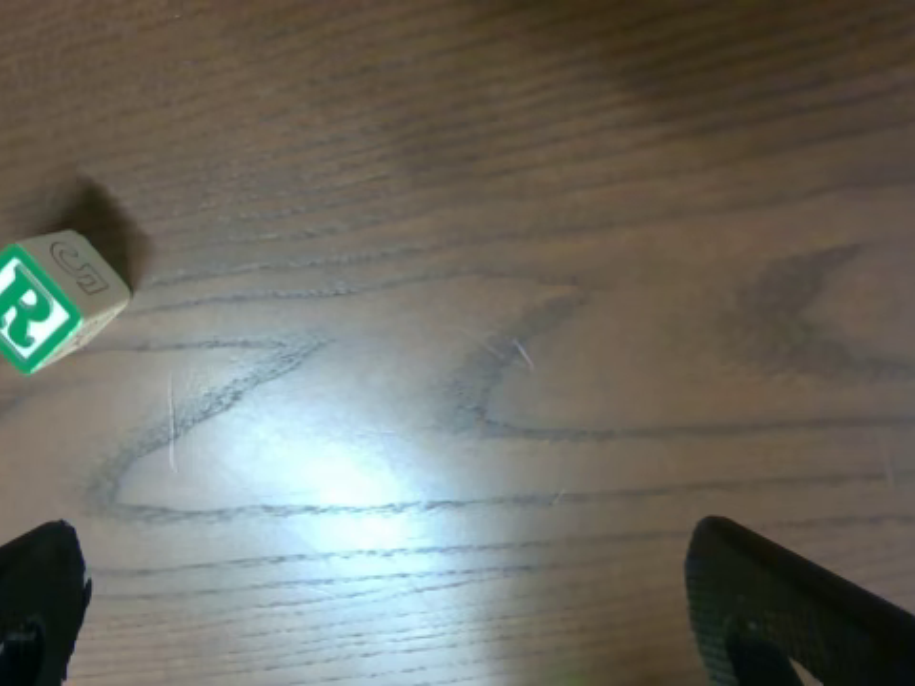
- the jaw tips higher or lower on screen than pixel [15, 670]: higher
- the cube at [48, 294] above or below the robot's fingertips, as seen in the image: above
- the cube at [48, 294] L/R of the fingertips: left
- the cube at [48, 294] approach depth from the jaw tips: 9 cm
